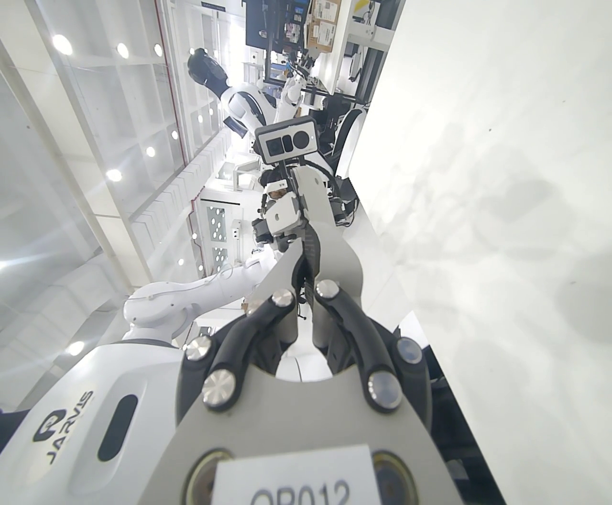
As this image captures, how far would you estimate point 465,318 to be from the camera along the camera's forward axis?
19.7 cm

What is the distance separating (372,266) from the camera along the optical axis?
1905mm

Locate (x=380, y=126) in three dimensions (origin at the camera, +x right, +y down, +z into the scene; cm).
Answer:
(13.6, -21.5, 40.9)

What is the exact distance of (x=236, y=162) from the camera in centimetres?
635.6

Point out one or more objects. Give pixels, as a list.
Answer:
- zip tie (300, 292)

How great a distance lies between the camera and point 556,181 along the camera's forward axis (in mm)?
145

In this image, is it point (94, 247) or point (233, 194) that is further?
point (233, 194)

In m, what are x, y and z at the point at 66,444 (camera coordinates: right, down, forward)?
(-0.304, 0.256, 0.258)

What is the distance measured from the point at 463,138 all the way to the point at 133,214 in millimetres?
5863

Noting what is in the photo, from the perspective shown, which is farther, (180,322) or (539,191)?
(180,322)

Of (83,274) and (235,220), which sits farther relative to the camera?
(235,220)

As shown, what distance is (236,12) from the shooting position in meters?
4.296

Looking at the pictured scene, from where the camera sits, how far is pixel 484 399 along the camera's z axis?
173 millimetres

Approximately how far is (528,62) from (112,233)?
580.2 centimetres

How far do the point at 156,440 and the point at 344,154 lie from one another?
72.39 inches

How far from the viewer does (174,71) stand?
15.372 feet

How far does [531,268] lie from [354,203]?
2.277 metres

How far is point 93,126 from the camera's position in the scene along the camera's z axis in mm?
3537
